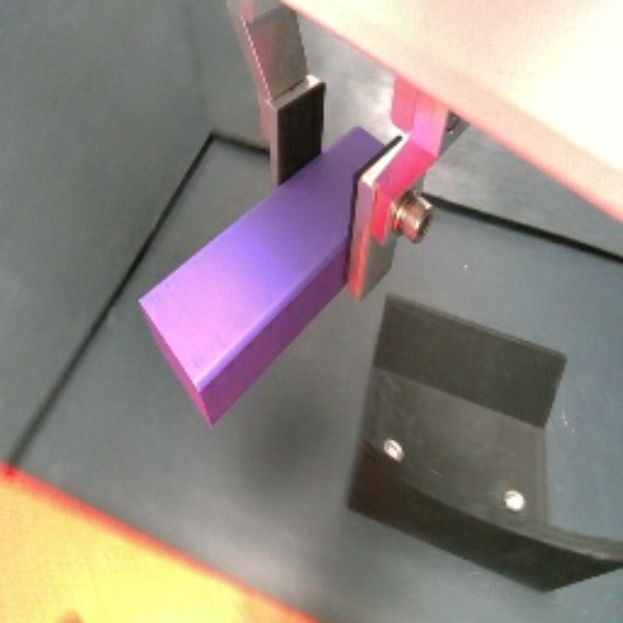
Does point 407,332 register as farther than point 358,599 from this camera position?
Yes

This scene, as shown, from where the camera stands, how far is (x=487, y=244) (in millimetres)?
340

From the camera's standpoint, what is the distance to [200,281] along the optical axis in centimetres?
13.7

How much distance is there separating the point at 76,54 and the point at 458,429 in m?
0.357

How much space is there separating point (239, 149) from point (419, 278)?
20.7 cm

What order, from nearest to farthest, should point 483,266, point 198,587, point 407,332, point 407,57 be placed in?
point 407,57 < point 198,587 < point 407,332 < point 483,266

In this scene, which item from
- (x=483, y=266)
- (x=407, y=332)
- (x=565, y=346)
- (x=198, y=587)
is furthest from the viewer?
(x=483, y=266)

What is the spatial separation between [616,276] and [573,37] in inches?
13.99

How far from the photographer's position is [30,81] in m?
0.273

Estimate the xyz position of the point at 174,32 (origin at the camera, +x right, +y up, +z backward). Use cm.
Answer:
(-12.7, 20.7, -37.0)

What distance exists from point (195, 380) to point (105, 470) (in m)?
0.169

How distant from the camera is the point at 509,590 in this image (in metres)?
0.219

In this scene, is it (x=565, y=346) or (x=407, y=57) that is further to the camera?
(x=565, y=346)

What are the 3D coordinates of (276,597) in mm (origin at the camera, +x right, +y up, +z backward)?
(-16, -121, -216)

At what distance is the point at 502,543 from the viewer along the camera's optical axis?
0.636 ft

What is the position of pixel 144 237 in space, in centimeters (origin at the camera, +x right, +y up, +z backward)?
(-13.6, 4.9, -32.4)

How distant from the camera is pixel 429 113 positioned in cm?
10.5

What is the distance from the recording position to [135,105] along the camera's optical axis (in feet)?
1.085

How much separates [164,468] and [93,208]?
16.3 centimetres

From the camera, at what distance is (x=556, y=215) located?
1.096 ft

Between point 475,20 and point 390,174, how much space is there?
0.063 meters

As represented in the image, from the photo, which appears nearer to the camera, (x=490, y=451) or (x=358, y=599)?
(x=358, y=599)

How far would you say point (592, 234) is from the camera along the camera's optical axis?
1.083ft
